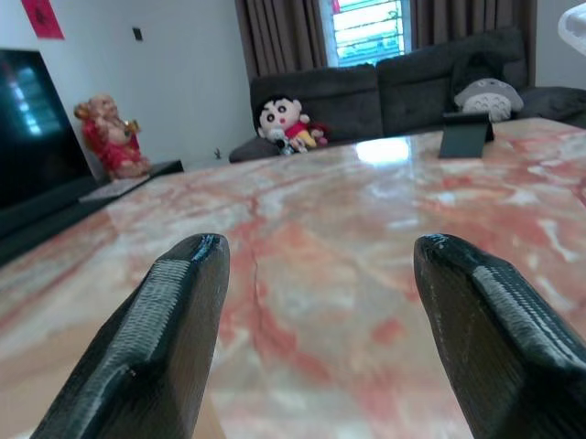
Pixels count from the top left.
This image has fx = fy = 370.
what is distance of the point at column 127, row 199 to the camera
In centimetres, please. The depth is 76.1 centimetres.
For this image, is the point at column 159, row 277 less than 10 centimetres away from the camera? Yes
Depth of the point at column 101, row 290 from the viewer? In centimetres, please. 39.7 centimetres or so.
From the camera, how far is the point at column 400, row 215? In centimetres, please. Somewhere near 42.0 centimetres.
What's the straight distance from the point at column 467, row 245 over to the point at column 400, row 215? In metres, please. Roughly 0.345 metres in a straight line.
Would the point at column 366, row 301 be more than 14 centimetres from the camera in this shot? Yes
